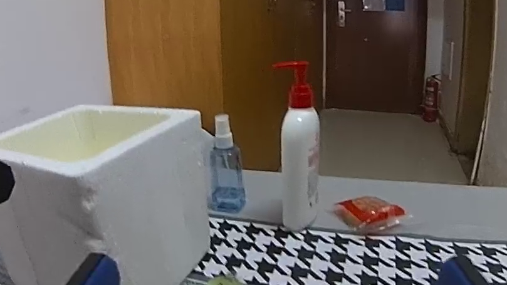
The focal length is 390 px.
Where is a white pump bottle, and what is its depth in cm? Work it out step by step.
Location: (299, 152)
Edges: (280, 146), (320, 144)
Span in pixels = √((320 - 280)² + (146 - 144)²) = 40 px
Physical span ≈ 4.7 cm
Distance = focal length · physical span / span in pixels = 390 · 4.7 / 40 = 45.8 cm
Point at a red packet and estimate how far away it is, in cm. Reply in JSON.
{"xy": [370, 212], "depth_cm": 45.2}
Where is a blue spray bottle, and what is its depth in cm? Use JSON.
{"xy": [225, 168], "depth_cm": 49.8}
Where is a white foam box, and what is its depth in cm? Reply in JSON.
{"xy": [102, 203], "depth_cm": 24.8}
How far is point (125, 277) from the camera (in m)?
0.276
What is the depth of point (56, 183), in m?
0.235
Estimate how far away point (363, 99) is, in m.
3.923
